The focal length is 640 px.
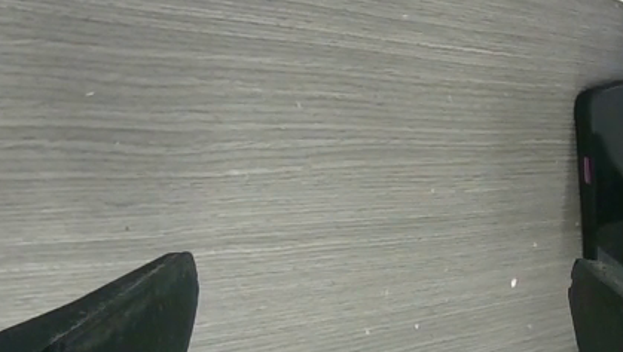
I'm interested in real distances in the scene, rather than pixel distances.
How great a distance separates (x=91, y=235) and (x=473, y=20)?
230 millimetres

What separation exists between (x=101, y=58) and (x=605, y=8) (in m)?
0.33

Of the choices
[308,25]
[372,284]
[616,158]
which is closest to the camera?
[308,25]

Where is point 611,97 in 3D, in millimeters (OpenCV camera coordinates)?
(203, -54, 413)

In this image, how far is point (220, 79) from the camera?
29.0 centimetres

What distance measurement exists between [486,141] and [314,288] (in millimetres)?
137

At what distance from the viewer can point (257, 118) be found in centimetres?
30.1

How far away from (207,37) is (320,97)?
0.201 feet

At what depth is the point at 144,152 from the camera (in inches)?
10.93

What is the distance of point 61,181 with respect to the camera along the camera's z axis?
0.864 feet

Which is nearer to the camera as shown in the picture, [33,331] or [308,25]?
[33,331]

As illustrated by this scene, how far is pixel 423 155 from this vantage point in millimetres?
351

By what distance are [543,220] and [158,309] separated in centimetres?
33.3

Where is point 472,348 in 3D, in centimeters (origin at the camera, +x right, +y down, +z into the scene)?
(10.0, 10.7, 38.7)

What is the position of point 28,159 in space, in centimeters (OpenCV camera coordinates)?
(-10.5, -0.6, 25.7)

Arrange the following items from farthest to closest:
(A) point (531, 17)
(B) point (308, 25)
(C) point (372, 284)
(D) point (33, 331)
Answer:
(A) point (531, 17), (C) point (372, 284), (B) point (308, 25), (D) point (33, 331)

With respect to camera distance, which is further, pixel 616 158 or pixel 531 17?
pixel 616 158

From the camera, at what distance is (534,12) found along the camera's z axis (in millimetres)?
382

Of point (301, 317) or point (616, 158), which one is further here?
point (616, 158)

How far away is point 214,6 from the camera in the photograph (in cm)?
28.5

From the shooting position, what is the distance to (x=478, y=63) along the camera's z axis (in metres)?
0.36

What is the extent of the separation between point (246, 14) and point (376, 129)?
0.09 meters

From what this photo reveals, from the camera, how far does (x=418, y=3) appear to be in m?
0.34
